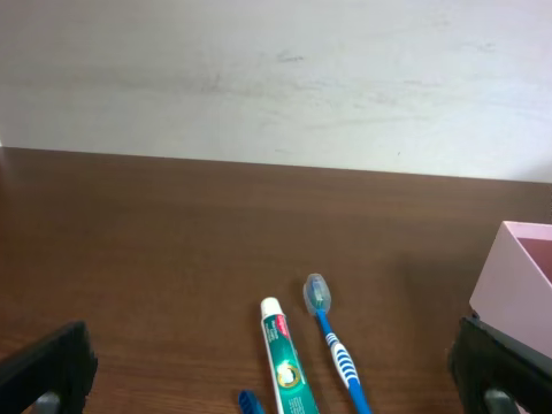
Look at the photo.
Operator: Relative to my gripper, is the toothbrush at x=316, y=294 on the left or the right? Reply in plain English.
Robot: My answer: right.
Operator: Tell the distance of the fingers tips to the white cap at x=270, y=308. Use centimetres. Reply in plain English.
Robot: 22.0 centimetres.
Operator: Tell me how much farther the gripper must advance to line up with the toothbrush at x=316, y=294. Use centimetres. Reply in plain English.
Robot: The toothbrush at x=316, y=294: 19.1 centimetres.
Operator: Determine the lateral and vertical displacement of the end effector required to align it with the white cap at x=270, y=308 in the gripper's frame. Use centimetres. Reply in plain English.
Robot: Shift 0.4 centimetres to the left and 13.9 centimetres down.
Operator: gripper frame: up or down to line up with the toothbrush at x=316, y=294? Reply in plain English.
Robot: Move down.
